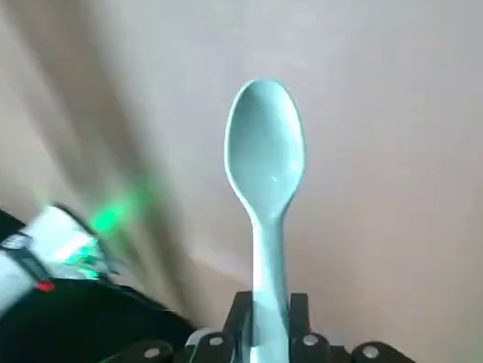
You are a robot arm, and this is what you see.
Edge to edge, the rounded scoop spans 3.3 cm.
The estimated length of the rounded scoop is 5.8 cm.
